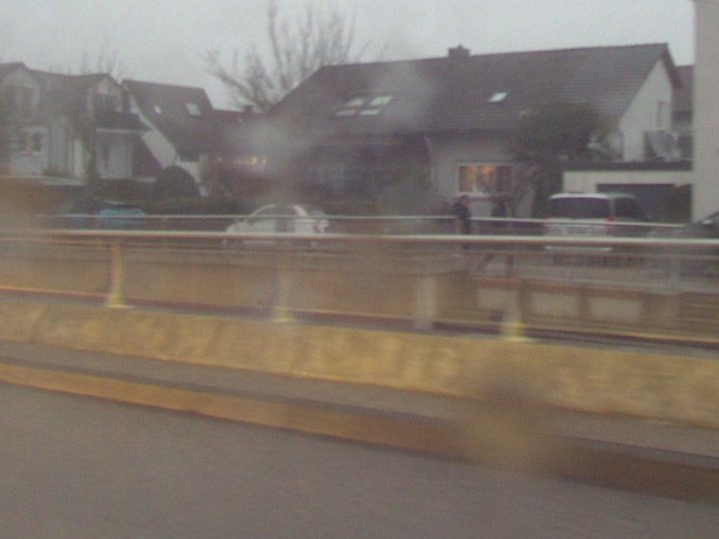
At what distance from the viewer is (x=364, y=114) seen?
20.7 metres

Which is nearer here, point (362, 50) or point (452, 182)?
point (362, 50)

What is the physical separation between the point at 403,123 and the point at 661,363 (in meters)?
27.7

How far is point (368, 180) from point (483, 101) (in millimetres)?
6582

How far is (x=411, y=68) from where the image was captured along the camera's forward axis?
46498 millimetres

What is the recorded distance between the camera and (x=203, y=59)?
20.8 metres

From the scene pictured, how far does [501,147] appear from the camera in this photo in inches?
1532

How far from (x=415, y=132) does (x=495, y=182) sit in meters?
3.79

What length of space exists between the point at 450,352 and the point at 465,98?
2665 centimetres

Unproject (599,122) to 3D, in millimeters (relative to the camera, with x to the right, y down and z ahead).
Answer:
(8069, -4795, 33302)

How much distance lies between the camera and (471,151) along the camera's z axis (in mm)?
39610

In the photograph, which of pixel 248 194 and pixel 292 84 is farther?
pixel 248 194

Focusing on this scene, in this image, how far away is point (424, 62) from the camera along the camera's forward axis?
4656 cm

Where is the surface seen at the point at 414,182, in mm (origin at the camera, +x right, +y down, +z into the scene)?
(2183, -3341, 38950)

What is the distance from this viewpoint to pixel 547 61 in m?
42.5

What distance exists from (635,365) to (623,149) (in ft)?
79.7

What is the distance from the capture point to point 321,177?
150 feet

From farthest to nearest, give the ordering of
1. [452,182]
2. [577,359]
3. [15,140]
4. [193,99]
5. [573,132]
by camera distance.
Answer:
[193,99]
[15,140]
[452,182]
[573,132]
[577,359]

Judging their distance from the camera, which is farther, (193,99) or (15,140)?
(193,99)

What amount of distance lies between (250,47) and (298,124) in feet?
6.33

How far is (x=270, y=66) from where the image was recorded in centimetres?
2186

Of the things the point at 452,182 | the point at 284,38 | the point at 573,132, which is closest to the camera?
the point at 284,38

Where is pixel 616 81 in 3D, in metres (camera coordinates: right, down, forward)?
(10.14, -7.20, 38.96)
